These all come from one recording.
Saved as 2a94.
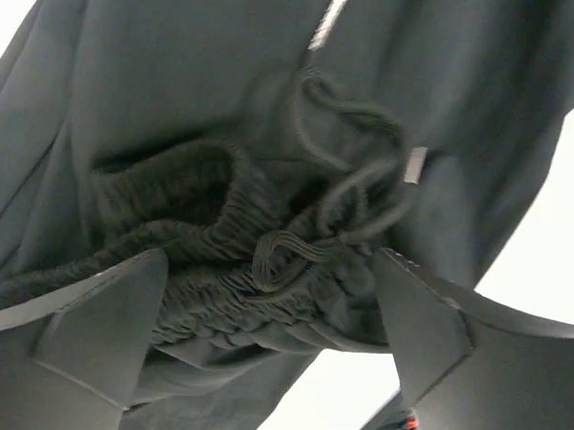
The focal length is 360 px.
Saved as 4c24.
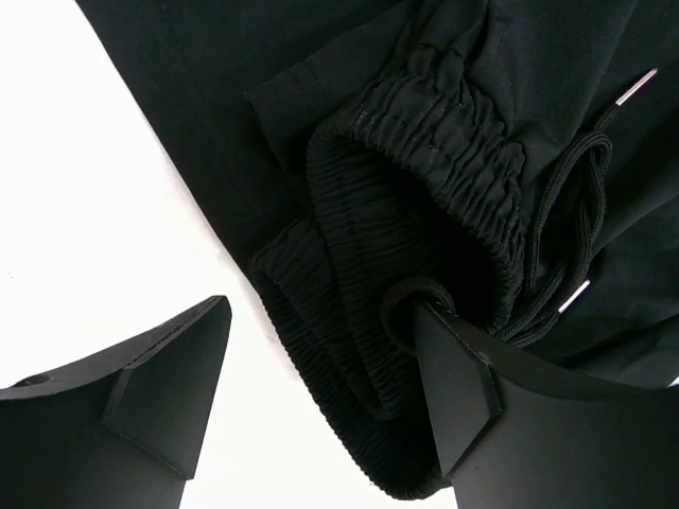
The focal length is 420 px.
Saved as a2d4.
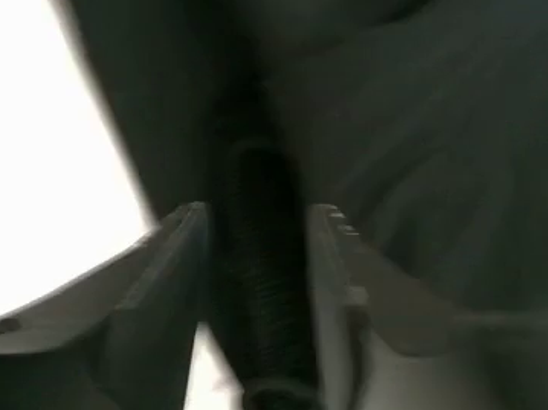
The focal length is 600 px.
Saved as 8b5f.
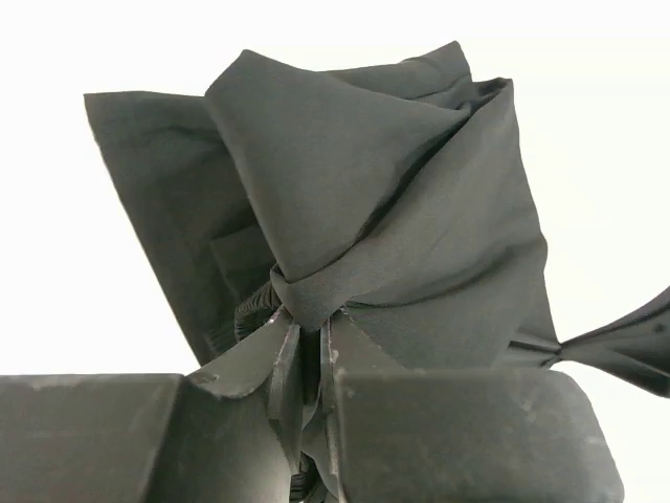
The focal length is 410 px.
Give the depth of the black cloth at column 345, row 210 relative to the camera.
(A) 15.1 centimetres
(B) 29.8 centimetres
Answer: A
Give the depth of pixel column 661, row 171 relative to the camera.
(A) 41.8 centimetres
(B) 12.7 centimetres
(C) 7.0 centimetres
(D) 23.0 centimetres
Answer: A
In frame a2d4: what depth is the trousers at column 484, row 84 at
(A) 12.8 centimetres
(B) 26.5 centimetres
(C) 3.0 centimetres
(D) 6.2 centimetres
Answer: B
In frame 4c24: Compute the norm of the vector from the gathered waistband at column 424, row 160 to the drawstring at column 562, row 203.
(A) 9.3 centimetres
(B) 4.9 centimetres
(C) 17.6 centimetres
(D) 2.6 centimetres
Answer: A
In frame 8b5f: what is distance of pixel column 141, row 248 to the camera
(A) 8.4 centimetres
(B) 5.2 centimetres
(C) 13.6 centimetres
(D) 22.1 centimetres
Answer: D
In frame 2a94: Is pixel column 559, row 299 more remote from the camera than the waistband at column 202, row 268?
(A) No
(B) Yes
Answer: B
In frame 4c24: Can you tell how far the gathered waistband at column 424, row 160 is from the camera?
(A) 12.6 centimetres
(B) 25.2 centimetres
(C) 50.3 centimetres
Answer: A
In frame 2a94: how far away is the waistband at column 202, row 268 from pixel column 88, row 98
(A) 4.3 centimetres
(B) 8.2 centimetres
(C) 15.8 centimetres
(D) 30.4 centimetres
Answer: B
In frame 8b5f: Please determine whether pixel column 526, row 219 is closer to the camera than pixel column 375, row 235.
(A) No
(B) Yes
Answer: A
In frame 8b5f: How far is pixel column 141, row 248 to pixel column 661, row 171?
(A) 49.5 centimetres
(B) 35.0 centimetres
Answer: A
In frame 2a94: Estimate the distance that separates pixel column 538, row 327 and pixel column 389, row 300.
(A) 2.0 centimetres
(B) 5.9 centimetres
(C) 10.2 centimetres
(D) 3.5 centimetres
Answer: B
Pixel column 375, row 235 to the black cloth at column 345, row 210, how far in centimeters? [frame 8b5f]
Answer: 1.6 centimetres.
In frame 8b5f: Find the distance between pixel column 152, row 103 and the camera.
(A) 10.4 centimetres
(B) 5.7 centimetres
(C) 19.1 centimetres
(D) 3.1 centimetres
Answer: C
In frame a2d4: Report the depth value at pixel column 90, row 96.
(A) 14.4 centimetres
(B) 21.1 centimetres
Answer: B
